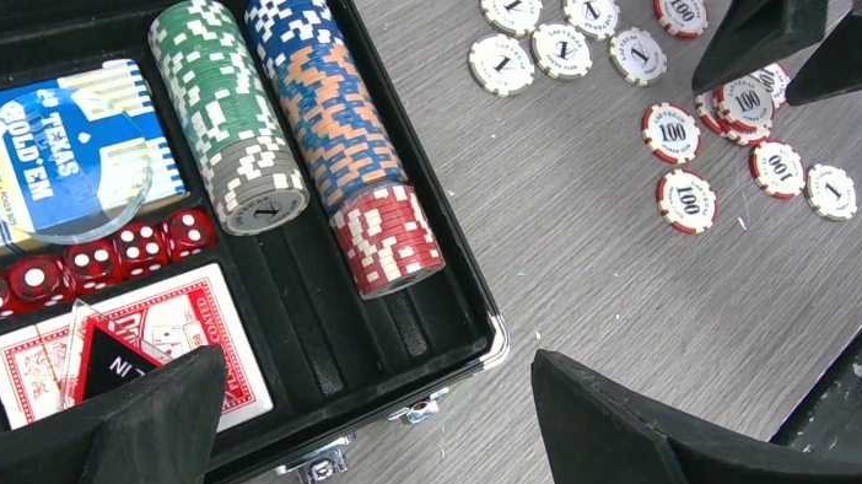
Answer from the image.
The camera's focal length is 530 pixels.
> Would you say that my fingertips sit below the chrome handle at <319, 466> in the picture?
No.
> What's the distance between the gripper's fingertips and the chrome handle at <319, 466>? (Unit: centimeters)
7.8 cm from the fingertips.
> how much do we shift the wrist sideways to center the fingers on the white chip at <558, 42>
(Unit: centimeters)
Estimate: 10.6 cm to the right.
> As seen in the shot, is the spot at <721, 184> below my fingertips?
No.
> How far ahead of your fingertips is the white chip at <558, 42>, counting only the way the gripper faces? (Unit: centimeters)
Approx. 23.7 cm.
